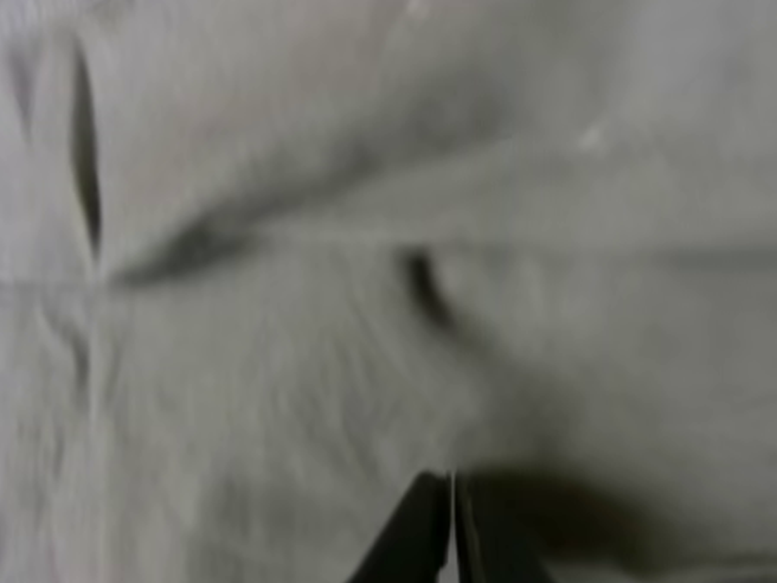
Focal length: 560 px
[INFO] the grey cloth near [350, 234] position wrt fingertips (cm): left: 2, up: 3, forward: 5
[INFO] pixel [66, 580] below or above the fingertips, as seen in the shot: below
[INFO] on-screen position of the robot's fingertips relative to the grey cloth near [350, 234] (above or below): below
